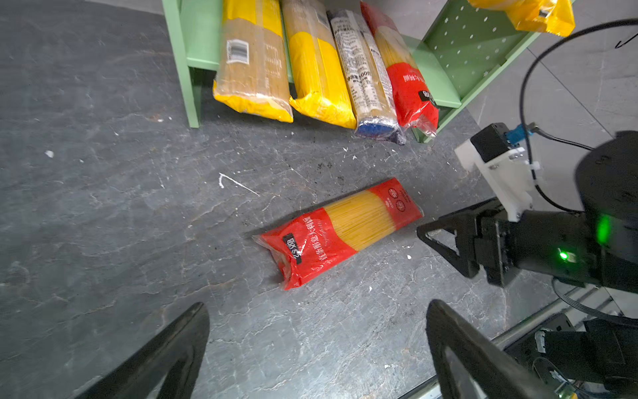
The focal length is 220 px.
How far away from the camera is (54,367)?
20.9cm

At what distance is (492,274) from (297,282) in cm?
21.3

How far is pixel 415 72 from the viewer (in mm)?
353

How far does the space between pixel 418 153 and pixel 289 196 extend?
0.344m

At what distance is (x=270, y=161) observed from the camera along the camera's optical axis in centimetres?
38.9

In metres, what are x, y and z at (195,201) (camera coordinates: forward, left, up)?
(0.318, 0.176, -0.016)

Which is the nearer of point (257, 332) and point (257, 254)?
point (257, 332)

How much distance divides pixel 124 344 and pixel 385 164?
47.1cm

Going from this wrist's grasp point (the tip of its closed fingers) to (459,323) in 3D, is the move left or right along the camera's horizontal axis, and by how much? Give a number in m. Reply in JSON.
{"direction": "right", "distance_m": 0.050}

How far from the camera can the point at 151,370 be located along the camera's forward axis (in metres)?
0.063

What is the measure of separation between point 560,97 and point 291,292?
31.29 inches

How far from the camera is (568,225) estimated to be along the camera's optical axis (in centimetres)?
19.1

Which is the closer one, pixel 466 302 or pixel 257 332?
pixel 257 332

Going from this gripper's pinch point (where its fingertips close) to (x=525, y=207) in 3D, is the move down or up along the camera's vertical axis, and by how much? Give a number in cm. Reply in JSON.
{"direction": "up", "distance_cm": 3.3}

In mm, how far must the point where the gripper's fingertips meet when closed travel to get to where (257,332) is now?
223

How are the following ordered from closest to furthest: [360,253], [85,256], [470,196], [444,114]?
[85,256] < [360,253] < [444,114] < [470,196]

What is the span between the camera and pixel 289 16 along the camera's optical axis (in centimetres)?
33.4

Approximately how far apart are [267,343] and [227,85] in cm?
28.0

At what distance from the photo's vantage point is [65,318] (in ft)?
0.739

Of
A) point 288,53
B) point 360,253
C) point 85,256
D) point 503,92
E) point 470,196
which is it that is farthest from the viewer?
point 503,92

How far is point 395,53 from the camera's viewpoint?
372mm

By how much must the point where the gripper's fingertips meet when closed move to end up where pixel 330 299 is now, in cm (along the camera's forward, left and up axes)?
(22.5, -1.7, -9.7)

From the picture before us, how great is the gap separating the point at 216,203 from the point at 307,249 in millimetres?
147

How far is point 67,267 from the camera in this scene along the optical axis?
24.3 centimetres

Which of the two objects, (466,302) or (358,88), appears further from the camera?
(466,302)

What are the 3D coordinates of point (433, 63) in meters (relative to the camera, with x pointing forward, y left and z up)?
(0.493, -0.253, 0.260)

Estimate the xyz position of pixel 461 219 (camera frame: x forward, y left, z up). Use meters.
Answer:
(0.236, -0.151, -0.030)
